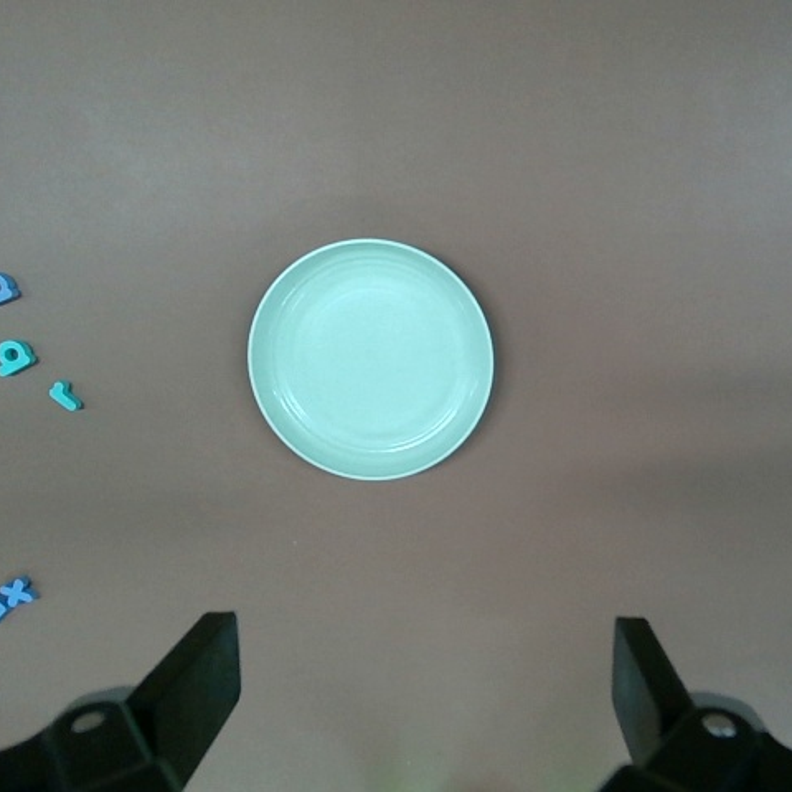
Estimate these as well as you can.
Prompt: Should the hand be moved left or right to match up with the round pale mint-green plate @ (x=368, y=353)?
Response: left

Prompt: Where does the round pale mint-green plate lie vertically with respect to the gripper's line of approach, according to the wrist camera (cm)? No need to be exact. Leave out the unit. Use signs: + is up.
Response: 5

Prompt: Would the hand remain short of the round pale mint-green plate following a 20 cm forward move along its axis?
Response: yes

